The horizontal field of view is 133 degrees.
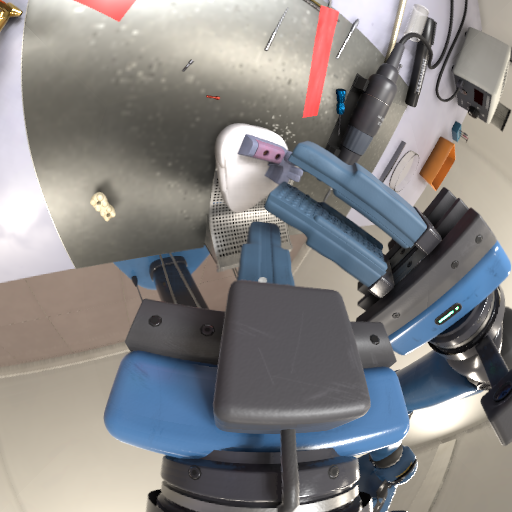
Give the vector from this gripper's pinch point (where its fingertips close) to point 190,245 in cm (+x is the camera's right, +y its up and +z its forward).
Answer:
(-6.1, -0.3, 2.9)

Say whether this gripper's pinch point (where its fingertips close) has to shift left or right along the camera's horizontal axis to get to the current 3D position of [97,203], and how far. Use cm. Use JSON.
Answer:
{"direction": "left", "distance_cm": 9.7}

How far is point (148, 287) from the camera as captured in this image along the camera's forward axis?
3.217 ft

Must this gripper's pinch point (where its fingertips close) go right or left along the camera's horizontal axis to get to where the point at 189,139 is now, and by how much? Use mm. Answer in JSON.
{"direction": "left", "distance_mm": 45}

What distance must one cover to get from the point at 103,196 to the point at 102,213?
0.035ft

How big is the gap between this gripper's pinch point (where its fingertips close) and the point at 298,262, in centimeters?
219.3

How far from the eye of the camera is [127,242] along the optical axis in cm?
14.5

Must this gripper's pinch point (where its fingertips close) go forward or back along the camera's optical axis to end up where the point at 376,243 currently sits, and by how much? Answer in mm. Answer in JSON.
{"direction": "back", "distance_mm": 37}

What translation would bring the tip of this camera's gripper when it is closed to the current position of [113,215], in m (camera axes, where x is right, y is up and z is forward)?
(-0.091, 0.012, -0.044)

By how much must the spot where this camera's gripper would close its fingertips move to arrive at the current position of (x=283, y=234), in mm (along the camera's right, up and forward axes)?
(24, 9, 64)

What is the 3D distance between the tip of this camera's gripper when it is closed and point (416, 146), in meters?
0.379

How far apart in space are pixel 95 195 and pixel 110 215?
17 mm

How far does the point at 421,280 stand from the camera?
0.285 feet

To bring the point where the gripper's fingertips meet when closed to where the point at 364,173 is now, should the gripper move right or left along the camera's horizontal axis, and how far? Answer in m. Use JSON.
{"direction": "right", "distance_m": 0.044}

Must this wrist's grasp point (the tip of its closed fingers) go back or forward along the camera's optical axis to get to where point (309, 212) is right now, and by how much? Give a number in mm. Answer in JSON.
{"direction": "back", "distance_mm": 47}

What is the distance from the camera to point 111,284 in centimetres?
115.7

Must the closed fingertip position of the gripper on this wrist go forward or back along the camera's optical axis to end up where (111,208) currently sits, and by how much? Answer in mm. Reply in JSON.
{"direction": "back", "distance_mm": 47}

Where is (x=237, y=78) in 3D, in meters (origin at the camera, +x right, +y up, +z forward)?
(-0.011, 0.106, 0.102)

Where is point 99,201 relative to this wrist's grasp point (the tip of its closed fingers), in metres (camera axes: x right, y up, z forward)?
(-0.097, 0.020, -0.052)
